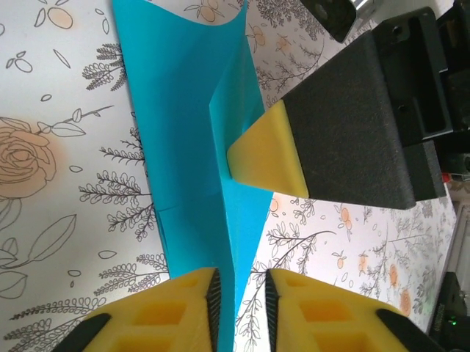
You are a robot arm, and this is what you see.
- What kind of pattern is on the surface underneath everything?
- It has a botanical print of outlined flowers, leaves and sprigs with soft orange patches on a pale background.
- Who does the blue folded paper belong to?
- The photo can't tell me who owns the blue paper.
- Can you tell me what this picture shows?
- A folded piece of blue paper lies on a floral-patterned surface, with a black and yellow gripper-like device touching it and two yellow fingertips at the bottom edge.
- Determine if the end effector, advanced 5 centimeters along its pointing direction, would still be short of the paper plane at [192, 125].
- yes
